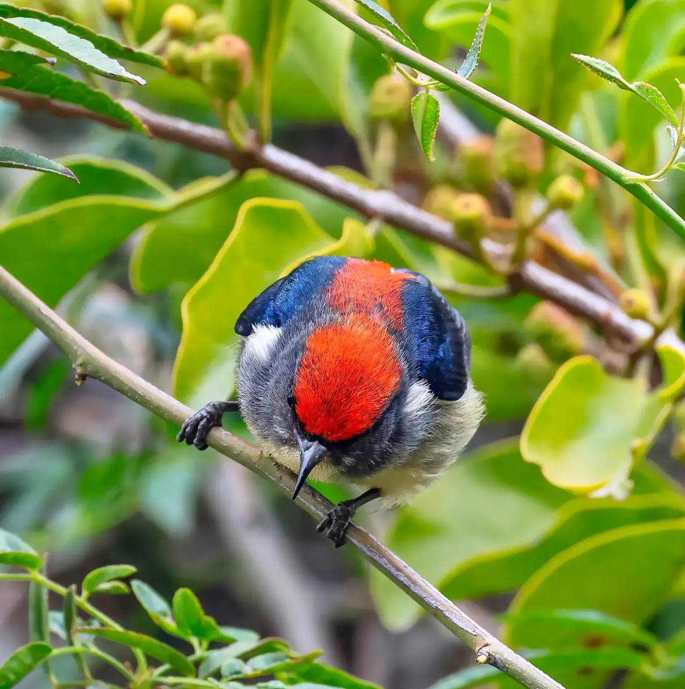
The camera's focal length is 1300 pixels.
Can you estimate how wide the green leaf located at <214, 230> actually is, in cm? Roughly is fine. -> 2 centimeters
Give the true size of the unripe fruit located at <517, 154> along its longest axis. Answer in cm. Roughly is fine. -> 1 centimeter
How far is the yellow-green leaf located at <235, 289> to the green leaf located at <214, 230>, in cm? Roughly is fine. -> 3 centimeters
